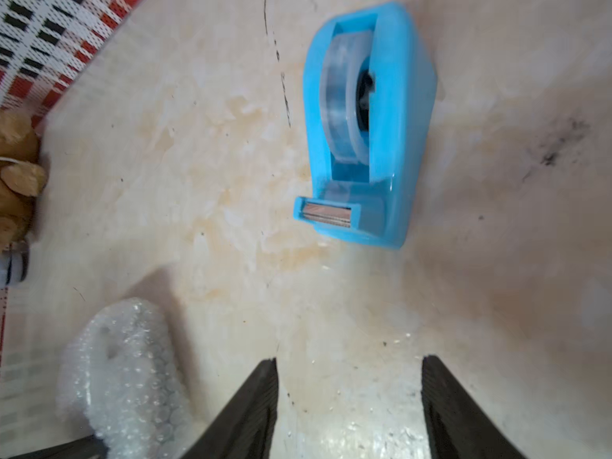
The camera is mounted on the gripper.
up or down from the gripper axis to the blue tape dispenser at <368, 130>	up
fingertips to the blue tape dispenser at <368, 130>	9.8 centimetres
